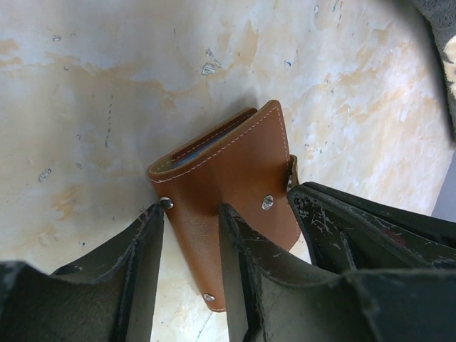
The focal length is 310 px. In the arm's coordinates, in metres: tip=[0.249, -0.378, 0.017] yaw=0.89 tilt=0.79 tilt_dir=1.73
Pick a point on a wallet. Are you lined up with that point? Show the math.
Wallet: pixel (232, 167)
Spot straight below the gripper: (188, 211)
Offset right in the picture ≈ 0.021 m
Offset up in the picture ≈ 0.021 m
Picture right, in the arm's axes = (cos(yaw), sin(yaw)) = (cos(0.89), sin(0.89)) = (0.629, 0.777)
Picture up, in the arm's axes = (-sin(yaw), cos(yaw)) = (-0.777, 0.629)
Move = offset right × picture right + offset up × picture up = 0.021 × (0.629, 0.777) + 0.021 × (-0.777, 0.629) = (-0.003, 0.030) m
Goal = tip + move = (0.249, -0.378) + (-0.003, 0.030) = (0.246, -0.348) m
Length of the move = √((-0.003)² + 0.030²) = 0.030 m
Lined up (within 0.02 m)? 0.030 ≥ 0.02, so no
